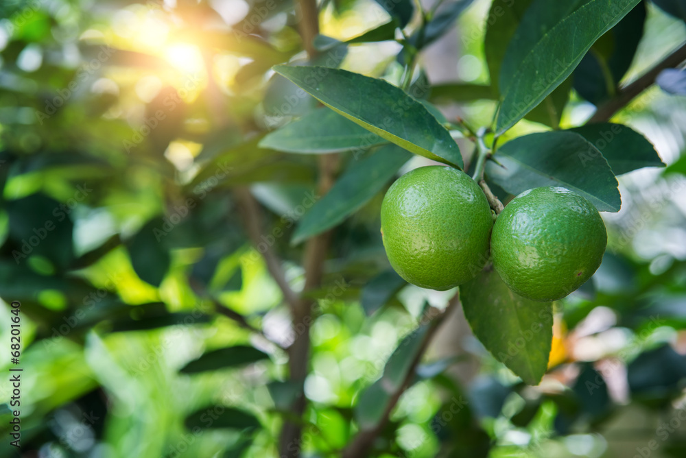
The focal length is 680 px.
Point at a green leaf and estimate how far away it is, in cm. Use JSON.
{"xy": [379, 110], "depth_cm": 26.0}
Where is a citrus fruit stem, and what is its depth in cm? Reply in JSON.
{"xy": [480, 155], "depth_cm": 28.0}
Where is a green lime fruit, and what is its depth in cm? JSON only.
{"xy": [436, 227], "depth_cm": 24.3}
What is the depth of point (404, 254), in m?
0.251
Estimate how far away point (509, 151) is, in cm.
28.3
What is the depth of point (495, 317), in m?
0.283
